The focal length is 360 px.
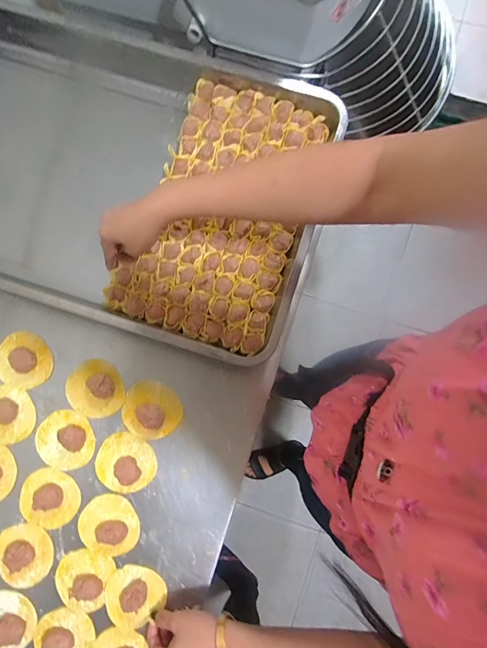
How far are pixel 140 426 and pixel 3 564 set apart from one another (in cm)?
25.7

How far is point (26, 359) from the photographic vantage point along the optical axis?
18.10 inches

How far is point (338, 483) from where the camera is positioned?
15.44 inches

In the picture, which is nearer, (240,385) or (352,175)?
(352,175)

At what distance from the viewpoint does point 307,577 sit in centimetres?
112.8

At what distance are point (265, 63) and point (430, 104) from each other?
1.180 ft

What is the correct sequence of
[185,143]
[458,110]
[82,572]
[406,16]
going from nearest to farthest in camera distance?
[82,572], [185,143], [406,16], [458,110]

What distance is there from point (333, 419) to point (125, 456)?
0.28 m

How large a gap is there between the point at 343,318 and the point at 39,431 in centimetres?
116.0

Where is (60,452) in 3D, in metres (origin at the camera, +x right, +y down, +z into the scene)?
(-0.257, 0.182, 0.445)

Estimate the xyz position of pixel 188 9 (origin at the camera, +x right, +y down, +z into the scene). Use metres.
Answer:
(-0.093, -0.458, 0.595)

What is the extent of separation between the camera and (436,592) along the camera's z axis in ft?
0.63

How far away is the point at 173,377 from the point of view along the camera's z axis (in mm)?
491

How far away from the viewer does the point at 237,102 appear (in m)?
0.54

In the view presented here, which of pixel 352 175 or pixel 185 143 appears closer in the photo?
pixel 352 175

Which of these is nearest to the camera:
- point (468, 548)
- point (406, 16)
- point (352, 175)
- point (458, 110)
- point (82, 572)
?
point (468, 548)

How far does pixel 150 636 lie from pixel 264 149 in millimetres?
669

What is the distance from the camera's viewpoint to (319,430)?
42.7cm

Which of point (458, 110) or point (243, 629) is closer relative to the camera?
point (243, 629)

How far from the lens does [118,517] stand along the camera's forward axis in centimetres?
43.5

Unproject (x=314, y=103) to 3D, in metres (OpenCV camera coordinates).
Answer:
(0.085, -0.289, 0.552)

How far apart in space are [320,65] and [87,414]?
65.6 cm

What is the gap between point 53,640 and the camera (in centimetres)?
38.2
